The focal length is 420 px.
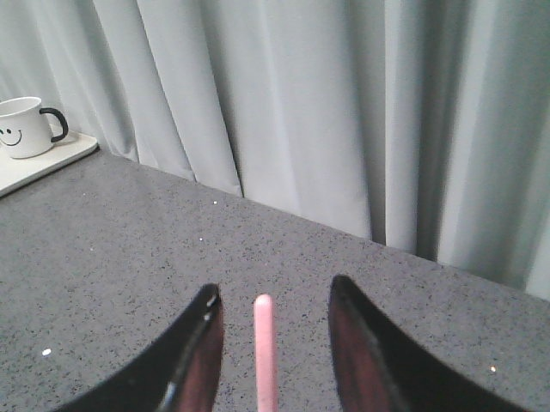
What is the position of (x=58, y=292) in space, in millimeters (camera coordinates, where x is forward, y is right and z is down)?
(477, -240, 108)

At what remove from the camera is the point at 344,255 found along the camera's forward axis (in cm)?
48.3

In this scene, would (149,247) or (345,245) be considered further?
(149,247)

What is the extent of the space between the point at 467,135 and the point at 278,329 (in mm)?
251

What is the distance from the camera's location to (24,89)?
86.9 cm

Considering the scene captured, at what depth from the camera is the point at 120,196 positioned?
64.4 cm

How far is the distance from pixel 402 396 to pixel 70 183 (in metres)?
0.727

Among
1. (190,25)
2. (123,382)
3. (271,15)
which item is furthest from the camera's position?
(190,25)

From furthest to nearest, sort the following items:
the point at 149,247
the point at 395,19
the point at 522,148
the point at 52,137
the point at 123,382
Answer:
the point at 52,137 → the point at 149,247 → the point at 522,148 → the point at 395,19 → the point at 123,382

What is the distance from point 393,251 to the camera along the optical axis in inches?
18.93

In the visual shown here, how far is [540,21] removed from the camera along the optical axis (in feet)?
1.073

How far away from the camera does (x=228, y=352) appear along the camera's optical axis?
0.388 meters

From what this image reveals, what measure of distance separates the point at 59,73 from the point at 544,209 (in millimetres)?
748

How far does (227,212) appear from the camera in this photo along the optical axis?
0.580 m

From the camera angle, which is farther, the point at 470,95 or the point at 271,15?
the point at 271,15

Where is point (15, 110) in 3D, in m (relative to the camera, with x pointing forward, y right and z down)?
(0.811, -0.487, -0.163)

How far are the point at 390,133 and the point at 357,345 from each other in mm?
363

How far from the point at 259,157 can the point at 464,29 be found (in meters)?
0.279

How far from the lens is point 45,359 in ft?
1.317

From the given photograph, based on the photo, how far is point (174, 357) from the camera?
0.076 m

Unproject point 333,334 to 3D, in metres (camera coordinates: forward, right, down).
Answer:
(0.106, 0.015, 0.034)

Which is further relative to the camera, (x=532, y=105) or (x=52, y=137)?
(x=52, y=137)

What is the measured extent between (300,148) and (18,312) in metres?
0.354
